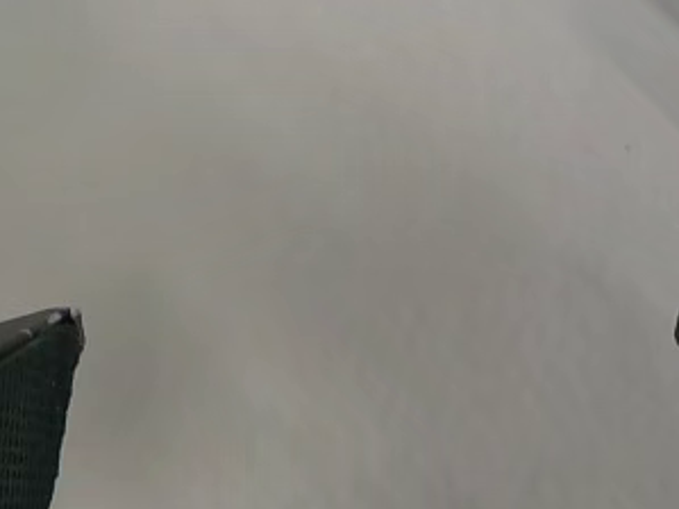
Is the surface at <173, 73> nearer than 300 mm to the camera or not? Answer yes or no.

yes

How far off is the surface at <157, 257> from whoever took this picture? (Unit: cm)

It's roughly 15.8 cm from the lens.

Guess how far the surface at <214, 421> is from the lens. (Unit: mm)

Around 151 mm.

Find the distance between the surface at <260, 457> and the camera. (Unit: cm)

Around 15.1 cm.

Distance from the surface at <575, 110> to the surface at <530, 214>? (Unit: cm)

They're about 2.6 cm apart.

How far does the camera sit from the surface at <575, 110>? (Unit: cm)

Approximately 18.2 cm.

